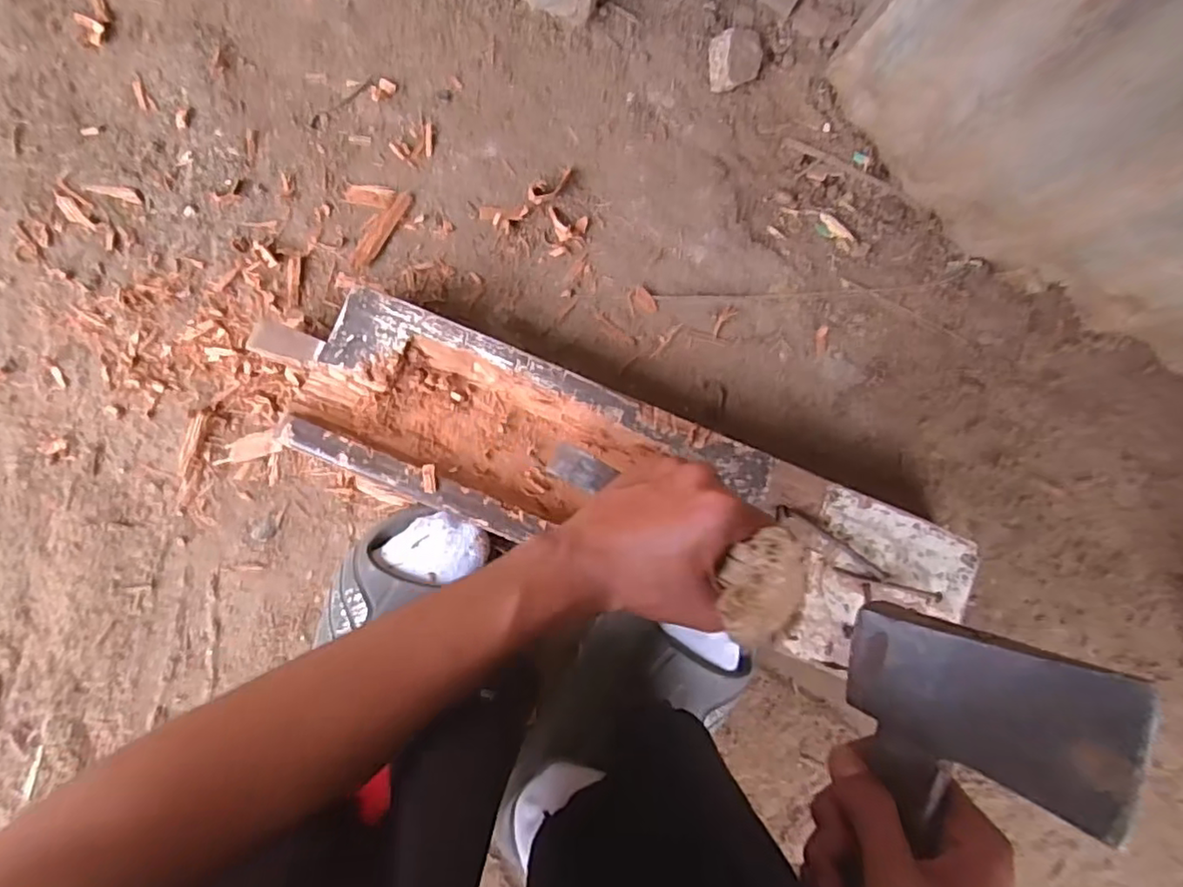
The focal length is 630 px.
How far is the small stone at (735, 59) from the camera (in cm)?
57.1
